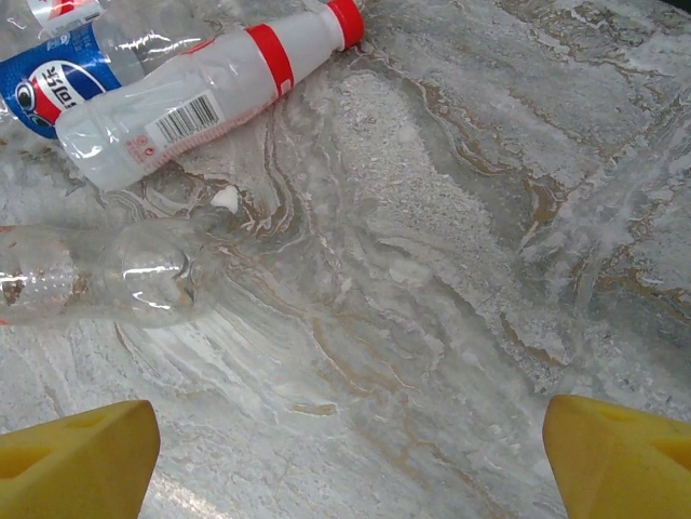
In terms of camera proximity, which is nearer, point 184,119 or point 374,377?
point 374,377

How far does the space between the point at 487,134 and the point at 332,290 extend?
13.5 cm

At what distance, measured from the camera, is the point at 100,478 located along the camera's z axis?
0.075 meters

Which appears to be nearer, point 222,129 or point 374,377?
point 374,377

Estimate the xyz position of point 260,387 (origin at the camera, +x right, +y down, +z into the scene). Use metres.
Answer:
(-0.049, 0.073, 0.240)

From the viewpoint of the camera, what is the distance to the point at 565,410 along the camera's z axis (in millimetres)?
86

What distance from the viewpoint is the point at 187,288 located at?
262mm

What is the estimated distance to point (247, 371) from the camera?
245mm

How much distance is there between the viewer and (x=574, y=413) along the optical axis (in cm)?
8.2

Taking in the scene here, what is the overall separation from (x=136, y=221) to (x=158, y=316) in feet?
0.244

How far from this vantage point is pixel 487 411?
21.2cm

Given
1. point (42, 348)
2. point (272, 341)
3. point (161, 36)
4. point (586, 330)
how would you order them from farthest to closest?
point (161, 36)
point (42, 348)
point (272, 341)
point (586, 330)

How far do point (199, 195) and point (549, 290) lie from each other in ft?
0.749

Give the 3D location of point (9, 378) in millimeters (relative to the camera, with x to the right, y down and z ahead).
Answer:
(-224, 79, 276)

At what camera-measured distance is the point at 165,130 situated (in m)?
0.261

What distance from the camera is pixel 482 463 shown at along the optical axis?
20.6cm

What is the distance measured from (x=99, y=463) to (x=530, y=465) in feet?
0.636

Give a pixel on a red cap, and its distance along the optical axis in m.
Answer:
(347, 22), 0.277 m
